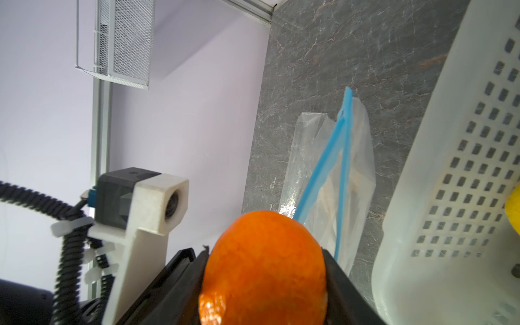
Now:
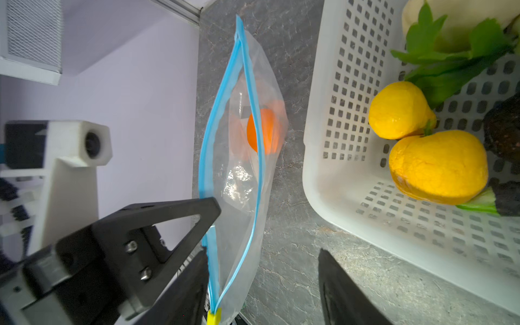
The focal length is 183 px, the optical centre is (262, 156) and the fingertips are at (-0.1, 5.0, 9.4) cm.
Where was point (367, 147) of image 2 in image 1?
[490, 240]
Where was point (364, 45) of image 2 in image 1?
out of view
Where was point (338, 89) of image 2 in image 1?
[458, 165]
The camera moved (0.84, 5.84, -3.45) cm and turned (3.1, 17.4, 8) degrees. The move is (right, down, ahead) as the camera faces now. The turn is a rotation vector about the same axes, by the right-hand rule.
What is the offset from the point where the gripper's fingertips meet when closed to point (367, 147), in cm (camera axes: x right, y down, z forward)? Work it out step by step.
Same point in image 1: (490, 240)
Lens distortion: small
Corrected for the turn = (490, 240) rotated by (-3.1, -17.4, -8) degrees = (394, 207)
Parallax in y = 207 - 147 = 60 px
Pixels from centre = 207 - 156 = 51 px
Depth = (focal length * move down - pixels from centre * move ahead) / parallax = (183 * 5.84 - 51 * (-3.45)) / 60 = (1068.72 - (-175.95)) / 60 = 1244.67 / 60 = 20.7 cm
Right of the camera: about 11.7 cm
Down from the camera: about -0.9 cm
From the fingertips = (right, down, depth) - fingertips = (11.7, -0.9, 20.7) - (-0.1, 5.0, 9.4) = (11.8, -5.9, 11.3) cm
Between the fingers? no
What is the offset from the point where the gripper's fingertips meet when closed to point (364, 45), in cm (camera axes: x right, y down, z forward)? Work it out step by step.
Same point in image 1: out of view, so can't triangulate
Estimated depth: about 19.0 cm
Right of the camera: about 10.6 cm
Down from the camera: about -10.7 cm
From the fingertips = (right, down, depth) - fingertips = (10.6, -10.7, 19.0) - (-0.1, 5.0, 9.4) = (10.7, -15.7, 9.6) cm
Between the fingers? no
